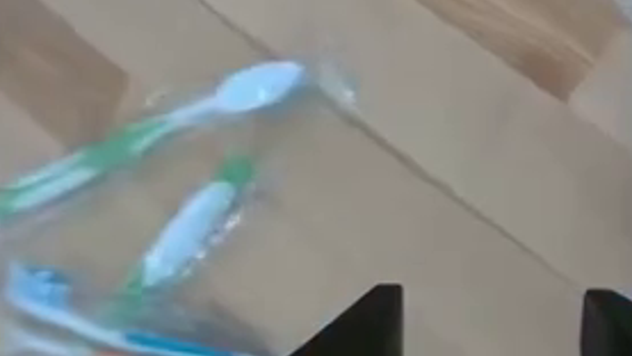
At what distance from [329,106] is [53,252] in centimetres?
15.3

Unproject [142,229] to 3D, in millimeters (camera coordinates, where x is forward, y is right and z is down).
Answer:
(307, -67, 21)

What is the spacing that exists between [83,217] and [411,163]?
0.500 ft

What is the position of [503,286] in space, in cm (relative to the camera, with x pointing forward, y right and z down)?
(23.1, 6.0, 3.5)

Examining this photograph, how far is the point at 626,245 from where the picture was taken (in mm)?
209

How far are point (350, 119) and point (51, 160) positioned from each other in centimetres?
14.4

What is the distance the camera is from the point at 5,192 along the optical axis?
1.134 feet

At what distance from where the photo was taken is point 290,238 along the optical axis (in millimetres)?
271

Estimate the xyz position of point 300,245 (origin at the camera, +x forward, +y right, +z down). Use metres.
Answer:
(0.269, -0.005, 0.024)

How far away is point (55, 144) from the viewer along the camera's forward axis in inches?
12.78

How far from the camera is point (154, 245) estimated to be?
305 mm

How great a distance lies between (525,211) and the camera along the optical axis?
223mm

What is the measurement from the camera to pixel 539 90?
21.6 centimetres

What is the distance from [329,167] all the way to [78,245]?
129 mm

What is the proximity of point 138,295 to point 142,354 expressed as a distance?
0.03 meters

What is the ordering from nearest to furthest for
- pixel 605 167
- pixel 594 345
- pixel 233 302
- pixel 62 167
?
pixel 594 345 < pixel 605 167 < pixel 233 302 < pixel 62 167

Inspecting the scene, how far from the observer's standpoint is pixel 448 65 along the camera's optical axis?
9.04 inches

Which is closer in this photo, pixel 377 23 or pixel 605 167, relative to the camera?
pixel 605 167

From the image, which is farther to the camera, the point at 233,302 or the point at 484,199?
the point at 233,302

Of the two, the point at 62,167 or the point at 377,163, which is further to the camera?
the point at 62,167

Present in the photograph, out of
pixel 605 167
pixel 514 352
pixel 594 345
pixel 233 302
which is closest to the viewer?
pixel 594 345

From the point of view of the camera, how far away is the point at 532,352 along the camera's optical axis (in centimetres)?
22.9
